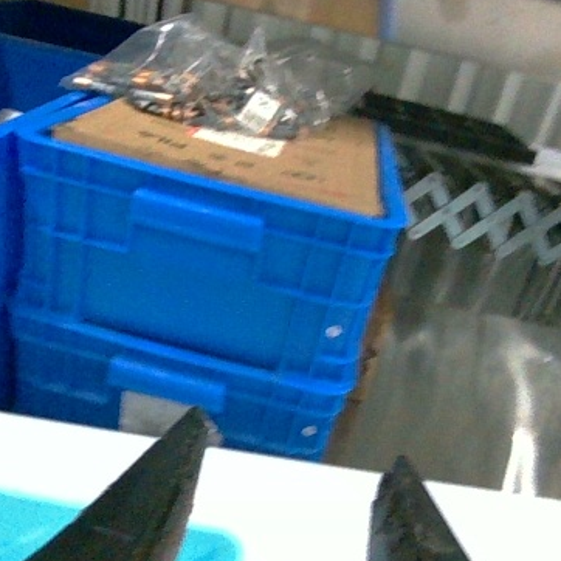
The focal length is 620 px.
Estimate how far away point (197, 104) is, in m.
0.68
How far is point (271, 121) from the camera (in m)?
0.69
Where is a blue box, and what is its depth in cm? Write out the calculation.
Position in the image: (75, 369)
Endpoints: (16, 357), (332, 427)
Apparent size = √((332 - 16)² + (427 - 357)²) = 324 px
Physical size ≈ 29.3 cm
Depth = focal length · physical size / apparent size = 620 · 29.3 / 324 = 56.1 cm
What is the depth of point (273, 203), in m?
0.47
